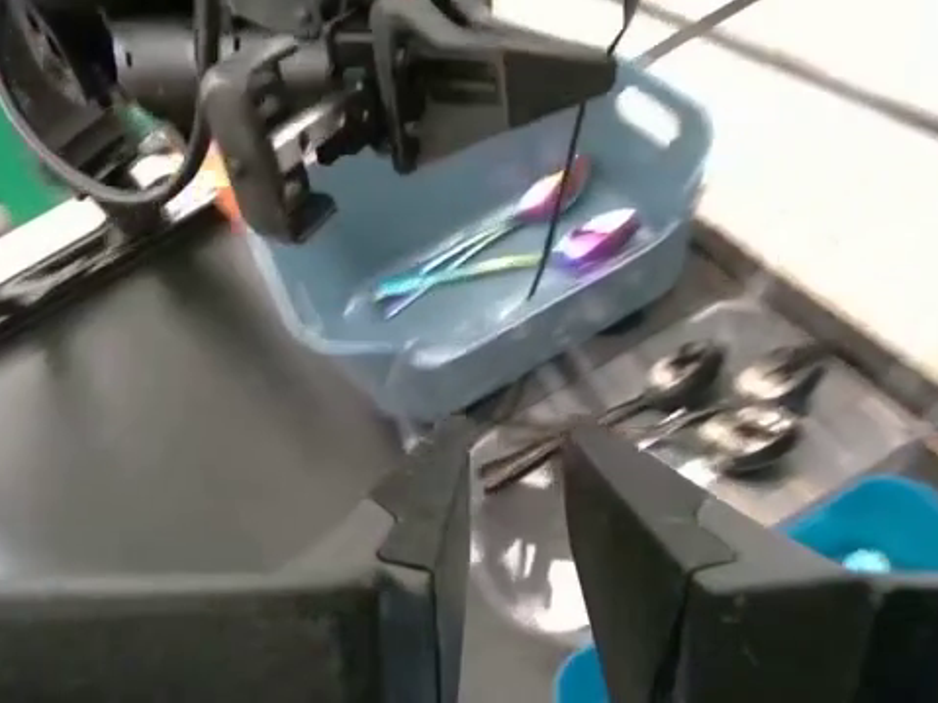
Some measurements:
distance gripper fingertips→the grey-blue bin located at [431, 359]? 24.9 centimetres from the fingertips.
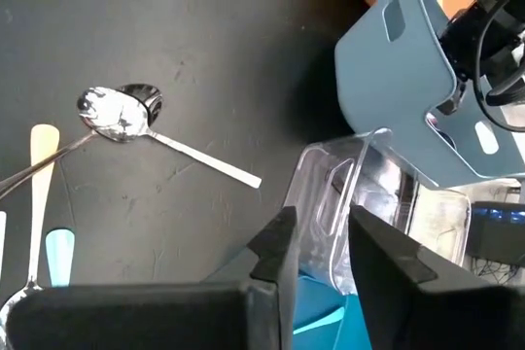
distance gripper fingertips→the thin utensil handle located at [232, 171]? 23.0 centimetres from the fingertips.
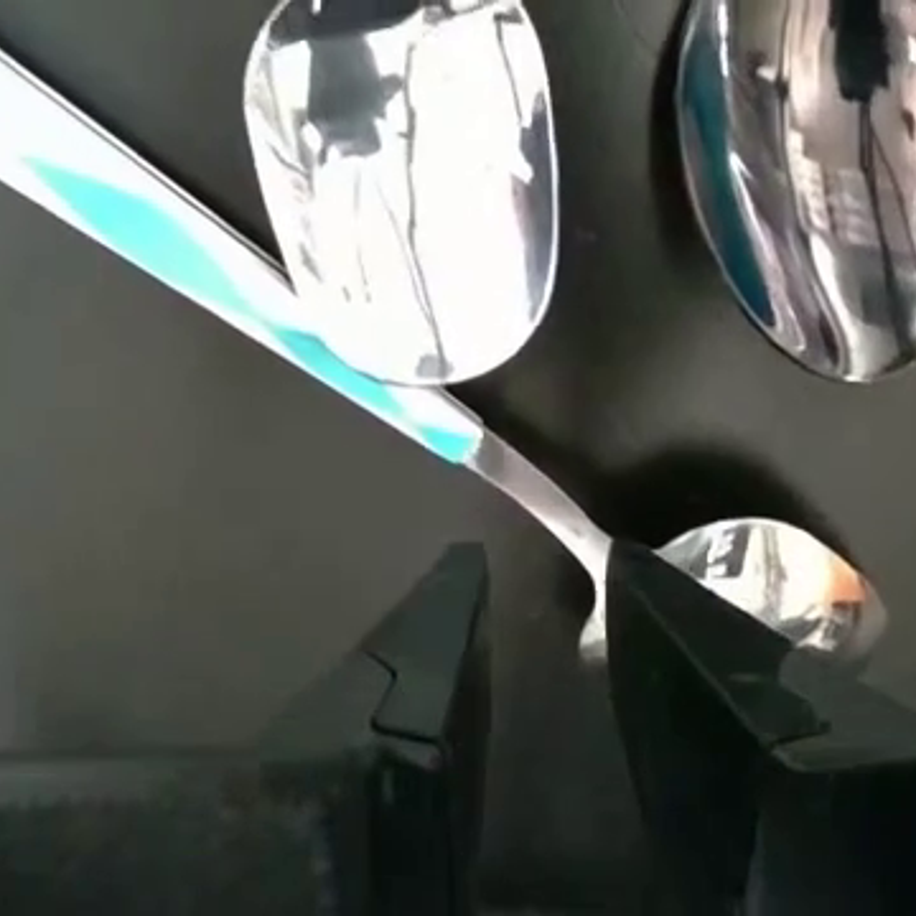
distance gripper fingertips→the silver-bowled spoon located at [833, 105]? 6.7 centimetres from the fingertips.
